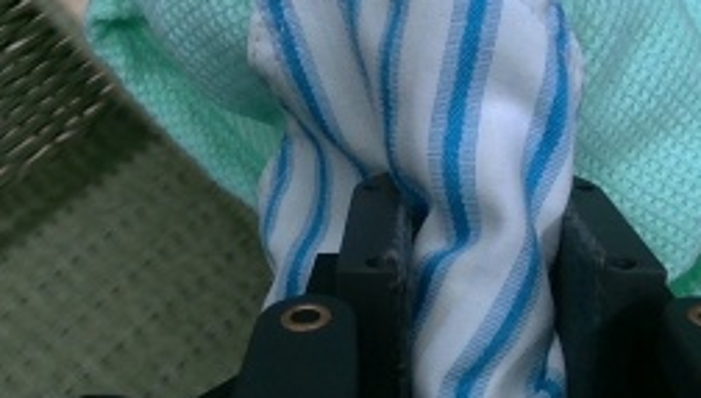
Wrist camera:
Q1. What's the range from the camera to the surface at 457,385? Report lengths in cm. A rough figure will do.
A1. The surface at 457,385 sits about 8 cm away.

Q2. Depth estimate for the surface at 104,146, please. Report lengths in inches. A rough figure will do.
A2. 13 in, roughly.

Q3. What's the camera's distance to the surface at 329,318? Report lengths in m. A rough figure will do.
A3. The camera is 0.07 m from the surface at 329,318.

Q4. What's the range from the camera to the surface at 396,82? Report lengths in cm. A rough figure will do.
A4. Approximately 8 cm.

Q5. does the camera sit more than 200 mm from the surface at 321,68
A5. no

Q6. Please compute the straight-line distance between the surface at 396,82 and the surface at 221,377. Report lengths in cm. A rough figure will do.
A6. The distance is about 23 cm.

